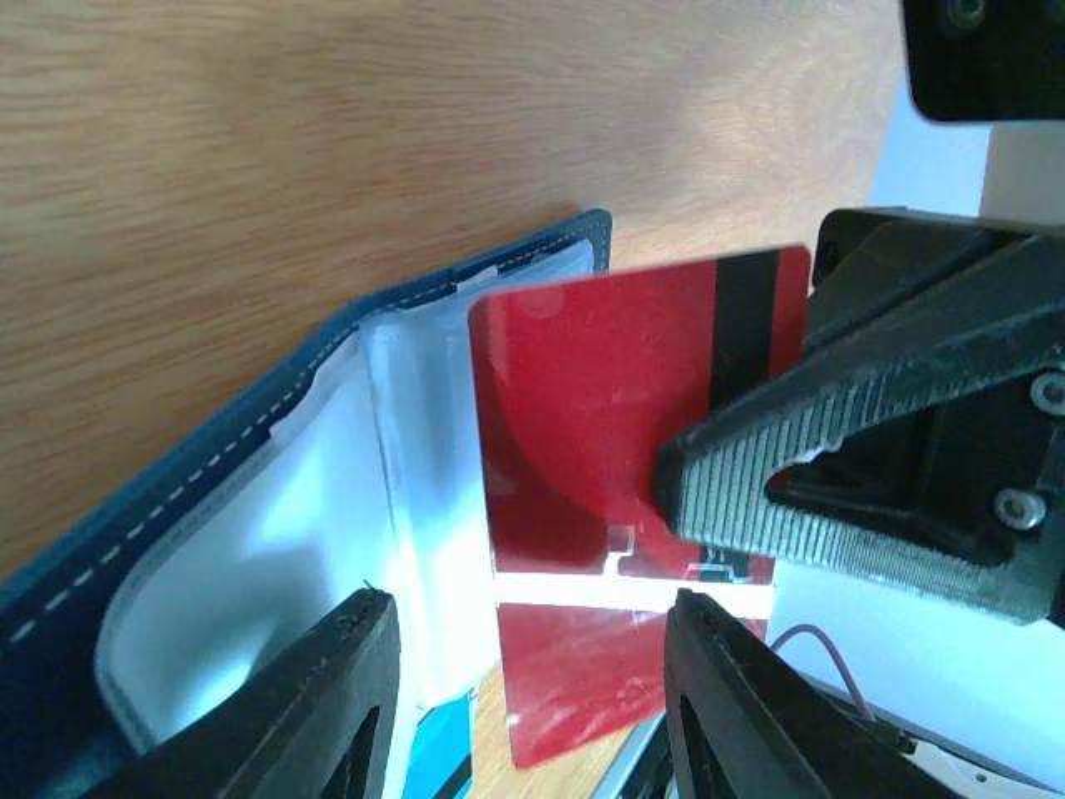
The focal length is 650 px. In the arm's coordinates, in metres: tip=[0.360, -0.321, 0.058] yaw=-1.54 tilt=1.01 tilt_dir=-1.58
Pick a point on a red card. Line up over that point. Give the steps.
Red card: pixel (599, 415)
Spot straight below the gripper: (509, 614)
Offset right in the image ≈ 0.015 m
Offset up in the image ≈ 0.029 m
Image right, in the arm's axes = (cos(yaw), sin(yaw)) = (cos(-1.54), sin(-1.54)) = (0.031, -1.000)
Image up, in the arm's axes = (-sin(yaw), cos(yaw)) = (1.000, 0.031)
Move = offset right * image right + offset up * image up = 0.015 * (0.031, -1.000) + 0.029 * (1.000, 0.031) = (0.029, -0.014) m
Target = tip + move = (0.360, -0.321) + (0.029, -0.014) = (0.389, -0.335) m
Distance to move = sqrt(0.029^2 + (-0.014)^2) = 0.032 m
Lined up before the move (within 0.02 m)? 0.032 >= 0.02, so no
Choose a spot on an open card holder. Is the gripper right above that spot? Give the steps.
Open card holder: pixel (250, 550)
Spot straight below the gripper: (509, 614)
Offset right in the image ≈ -0.018 m
Offset up in the image ≈ 0.009 m
Image right, in the arm's axes = (cos(yaw), sin(yaw)) = (cos(-1.54), sin(-1.54)) = (0.031, -1.000)
Image up, in the arm's axes = (-sin(yaw), cos(yaw)) = (1.000, 0.031)
Move = offset right * image right + offset up * image up = -0.018 * (0.031, -1.000) + 0.009 * (1.000, 0.031) = (0.008, 0.018) m
Target = tip + move = (0.360, -0.321) + (0.008, 0.018) = (0.368, -0.303) m
Distance to move = sqrt(0.008^2 + 0.018^2) = 0.01970 m
Lined up (within 0.02 m)? 0.01970 < 0.02, so yes
